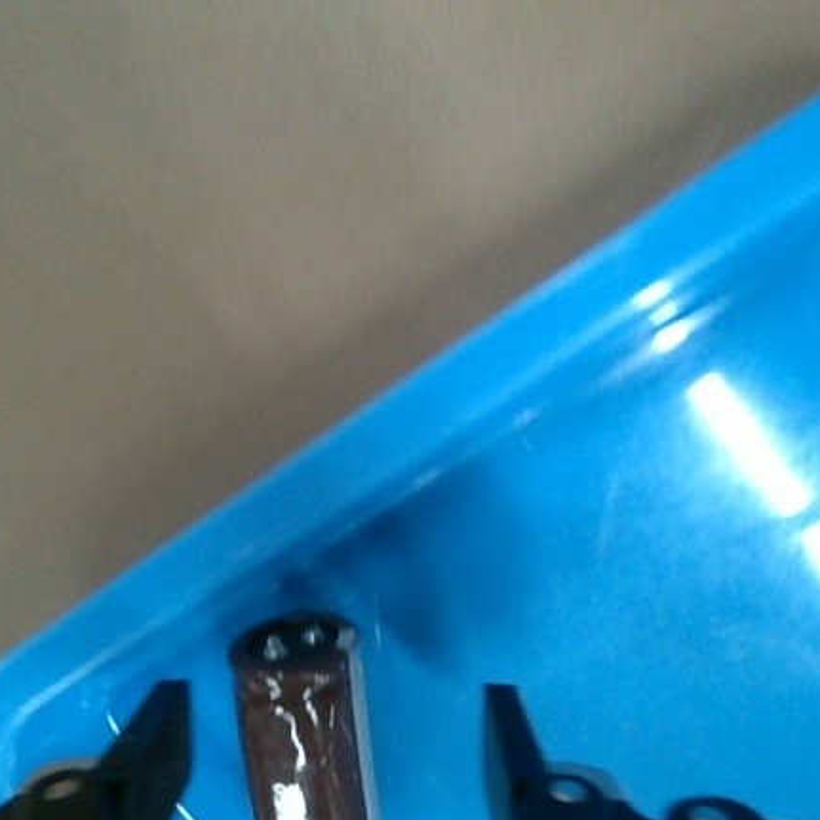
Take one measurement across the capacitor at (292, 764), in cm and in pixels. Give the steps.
Physical size ≈ 2.5 cm
Edge pixels: (247, 770), (369, 754)
Size in the image = √((369 - 247)² + (770 - 754)²) = 123 px
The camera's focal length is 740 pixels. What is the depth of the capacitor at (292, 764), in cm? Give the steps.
Distance = focal length · physical size / size in the image = 740 · 2.5 / 123 = 15.0 cm
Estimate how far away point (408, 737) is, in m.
0.18
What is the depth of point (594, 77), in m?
0.15
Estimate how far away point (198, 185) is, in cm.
16.1
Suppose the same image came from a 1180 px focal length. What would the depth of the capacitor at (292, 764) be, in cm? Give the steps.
Distance = focal length · physical size / size in the image = 1180 · 2.5 / 123 = 24.0 cm
